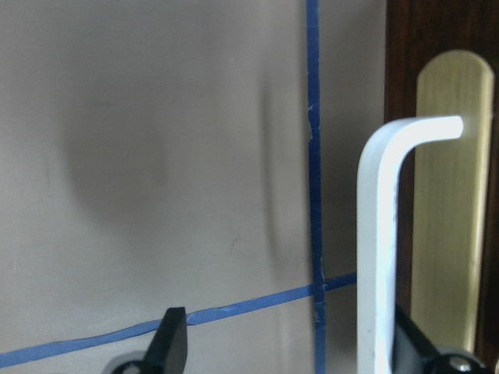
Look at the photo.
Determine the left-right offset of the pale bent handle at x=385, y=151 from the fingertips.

Best guess: 38 millimeters to the right.

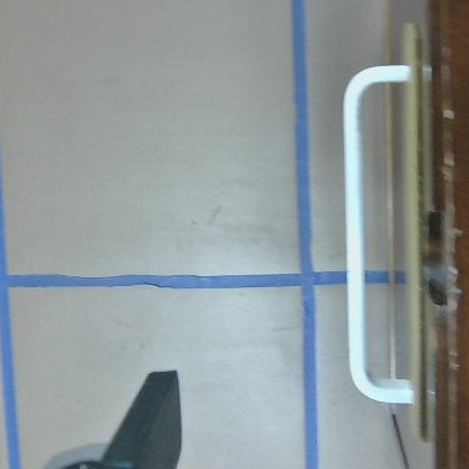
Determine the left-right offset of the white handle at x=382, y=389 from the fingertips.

Best guess: 29 millimeters to the right.

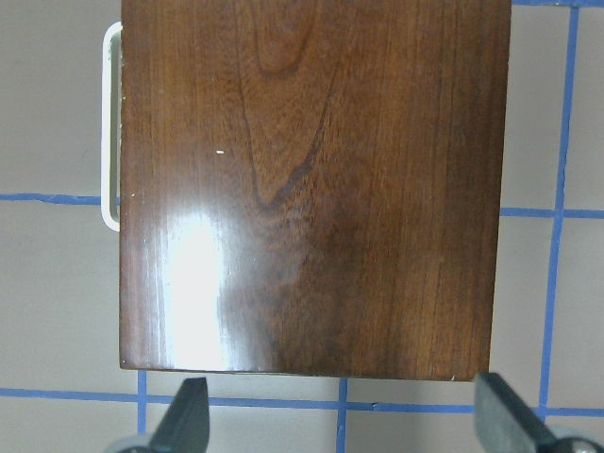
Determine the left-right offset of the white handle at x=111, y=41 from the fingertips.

Best guess: 167 millimeters to the left.

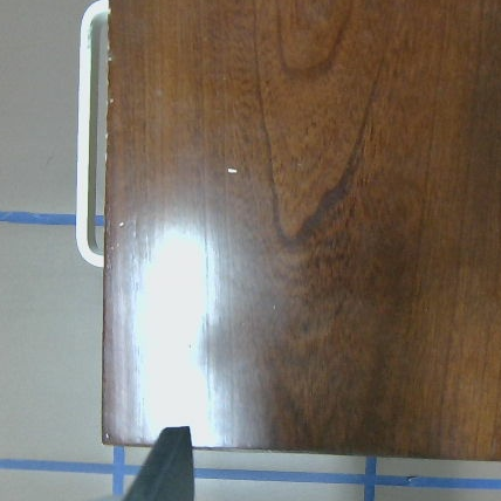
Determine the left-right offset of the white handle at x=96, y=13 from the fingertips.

Best guess: 146 millimeters to the left.

